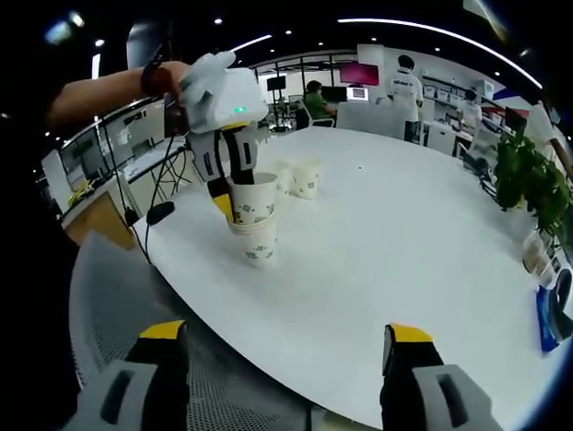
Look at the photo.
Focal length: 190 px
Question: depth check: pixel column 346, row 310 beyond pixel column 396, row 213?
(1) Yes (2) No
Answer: 2

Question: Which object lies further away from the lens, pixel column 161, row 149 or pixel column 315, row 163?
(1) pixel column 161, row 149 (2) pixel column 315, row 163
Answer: 1

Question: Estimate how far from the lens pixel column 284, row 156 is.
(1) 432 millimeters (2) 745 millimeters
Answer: 2

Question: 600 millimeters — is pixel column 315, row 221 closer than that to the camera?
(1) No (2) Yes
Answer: 2

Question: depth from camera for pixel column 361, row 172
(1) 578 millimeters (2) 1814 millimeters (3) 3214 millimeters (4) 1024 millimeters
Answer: 1

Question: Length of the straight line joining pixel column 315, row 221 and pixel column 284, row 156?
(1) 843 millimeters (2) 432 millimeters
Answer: 2

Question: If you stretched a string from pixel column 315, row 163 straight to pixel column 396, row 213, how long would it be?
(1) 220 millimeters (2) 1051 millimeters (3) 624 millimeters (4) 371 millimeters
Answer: 1

